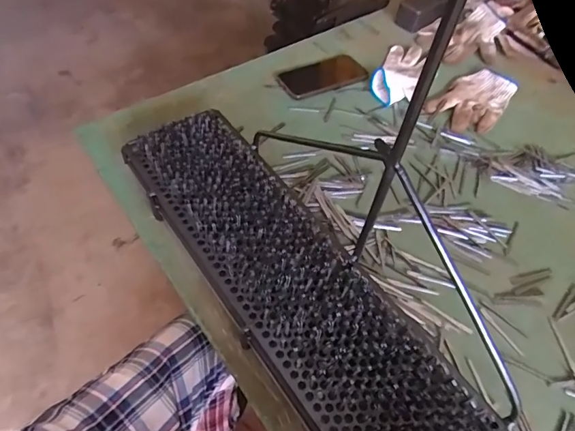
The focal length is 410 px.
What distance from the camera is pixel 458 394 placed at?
0.381 metres

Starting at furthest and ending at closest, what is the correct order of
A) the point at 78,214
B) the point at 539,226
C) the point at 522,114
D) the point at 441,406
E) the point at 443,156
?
the point at 78,214, the point at 522,114, the point at 443,156, the point at 539,226, the point at 441,406

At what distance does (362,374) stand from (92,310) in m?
0.953

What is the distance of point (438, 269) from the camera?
1.775 feet

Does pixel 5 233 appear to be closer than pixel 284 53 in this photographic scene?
No

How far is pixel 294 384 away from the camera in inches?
15.24

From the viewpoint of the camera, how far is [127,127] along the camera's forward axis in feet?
2.218

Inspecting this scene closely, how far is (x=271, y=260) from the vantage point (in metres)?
0.447

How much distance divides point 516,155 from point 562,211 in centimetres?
11.4

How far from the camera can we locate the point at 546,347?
1.622ft

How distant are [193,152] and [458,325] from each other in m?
0.394

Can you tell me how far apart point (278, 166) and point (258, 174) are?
12.2 centimetres

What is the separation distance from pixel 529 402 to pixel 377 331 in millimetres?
206

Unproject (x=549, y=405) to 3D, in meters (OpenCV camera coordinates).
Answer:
(0.288, 0.209, 0.455)

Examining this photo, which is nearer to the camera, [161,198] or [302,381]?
[302,381]

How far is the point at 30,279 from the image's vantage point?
1.153 m

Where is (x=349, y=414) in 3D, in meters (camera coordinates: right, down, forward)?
(0.056, 0.179, 0.372)

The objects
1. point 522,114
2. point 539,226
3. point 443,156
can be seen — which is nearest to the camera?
point 539,226

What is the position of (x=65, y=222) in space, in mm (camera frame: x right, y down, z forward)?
(-686, 22, 1275)

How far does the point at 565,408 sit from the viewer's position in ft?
1.489

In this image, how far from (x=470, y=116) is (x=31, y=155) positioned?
1.556 metres

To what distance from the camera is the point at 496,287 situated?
53.7cm

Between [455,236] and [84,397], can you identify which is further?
[455,236]
